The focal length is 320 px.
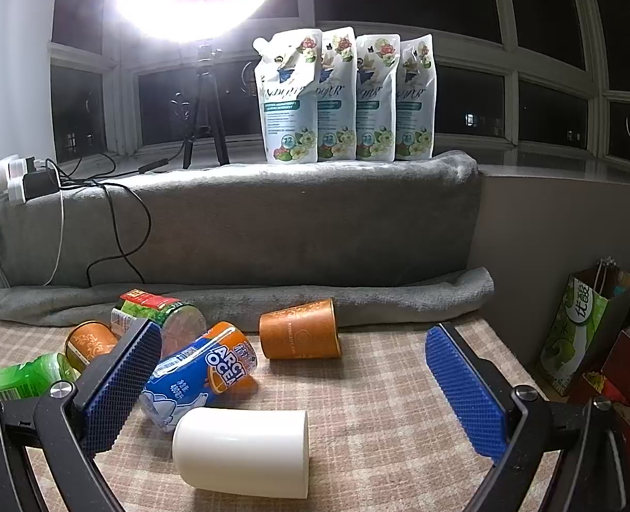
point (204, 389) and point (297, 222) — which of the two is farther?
point (297, 222)

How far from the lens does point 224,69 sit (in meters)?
0.987

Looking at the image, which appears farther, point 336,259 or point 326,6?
point 326,6

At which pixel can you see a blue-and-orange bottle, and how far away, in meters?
(204, 371), 0.273 meters

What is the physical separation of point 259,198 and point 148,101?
980mm

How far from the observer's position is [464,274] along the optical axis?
1.422 feet

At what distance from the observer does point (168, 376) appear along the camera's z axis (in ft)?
0.822

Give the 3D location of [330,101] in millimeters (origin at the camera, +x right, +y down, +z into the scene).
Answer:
(28, -245, 468)

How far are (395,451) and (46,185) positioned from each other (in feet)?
1.930

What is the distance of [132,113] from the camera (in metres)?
0.971

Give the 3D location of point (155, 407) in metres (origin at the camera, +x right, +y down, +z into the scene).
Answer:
(-0.134, 0.134, 0.229)

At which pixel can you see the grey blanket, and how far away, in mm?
(237,220), 399 mm

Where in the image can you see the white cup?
(242,446)

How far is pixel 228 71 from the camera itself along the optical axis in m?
0.991

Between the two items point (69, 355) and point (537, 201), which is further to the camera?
point (537, 201)

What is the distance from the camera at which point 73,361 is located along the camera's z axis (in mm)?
268

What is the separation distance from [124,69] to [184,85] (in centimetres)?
25.6

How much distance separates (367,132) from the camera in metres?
0.494

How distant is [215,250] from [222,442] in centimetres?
27.1

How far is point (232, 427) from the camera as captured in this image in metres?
0.198
